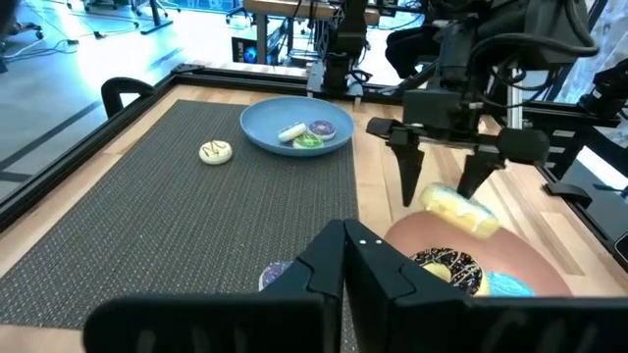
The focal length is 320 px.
(1) What's the z-distance of pixel [60, 21] from the camera? (Unit: feet) Don't use digits.
Solution: thirteen feet
(2) which is nearer, pixel [22, 44] or pixel [256, 200]
Solution: pixel [256, 200]
(3) Is the camera more than 3 feet away from pixel [187, 203]? Write 1 for yes and 0 for no.
Solution: 0
(4) Say which is nearer to the lens: pixel [444, 261] or pixel [20, 62].
Solution: pixel [444, 261]
(5) Give me the direct distance from pixel [187, 203] to pixel [444, 261]. (Unit: feet) Don't use digits.
Solution: one foot
(6) Estimate the camera's range to pixel [38, 111]. (Unit: feet) Don't use digits.
Solution: eight feet
